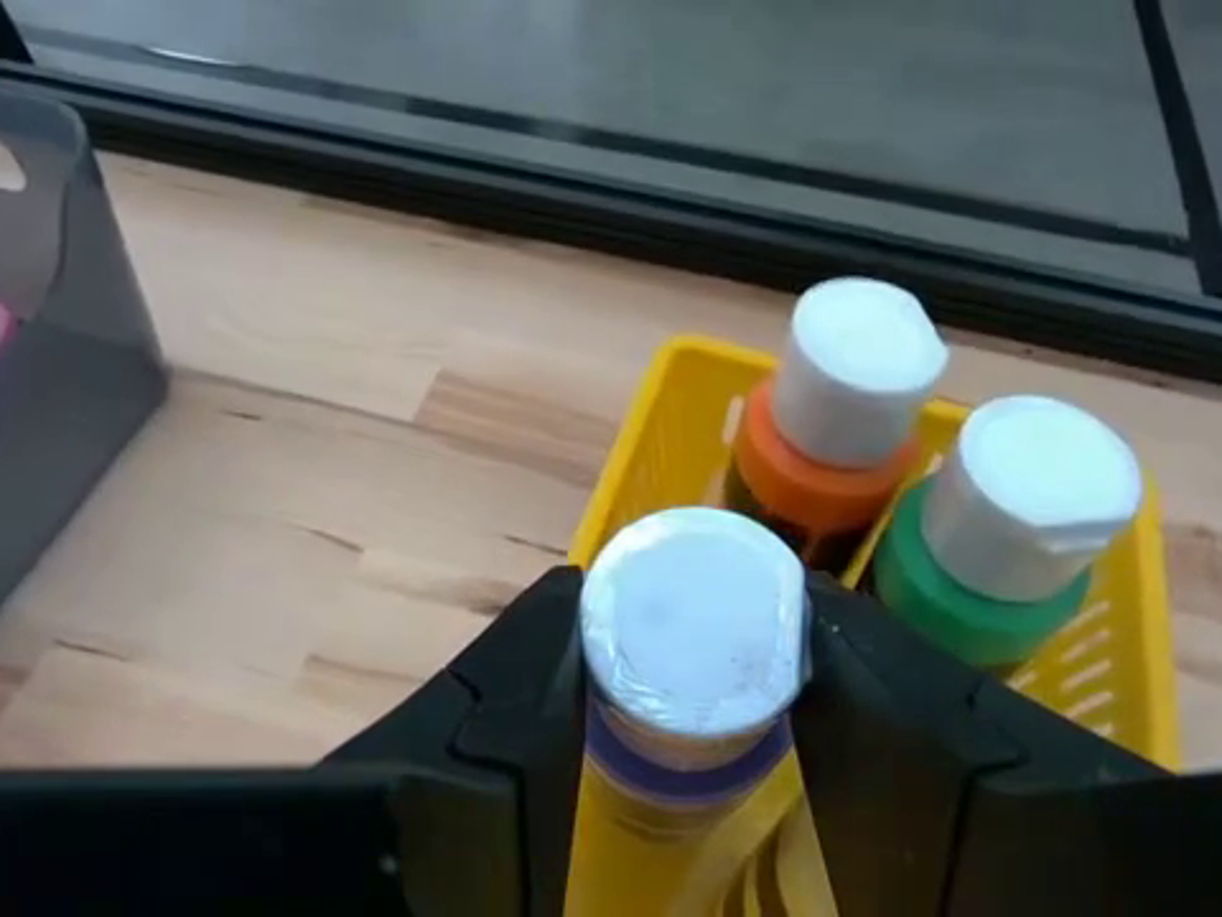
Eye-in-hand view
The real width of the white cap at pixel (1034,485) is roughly 0.03 m.
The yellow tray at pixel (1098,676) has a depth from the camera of 0.17 m.
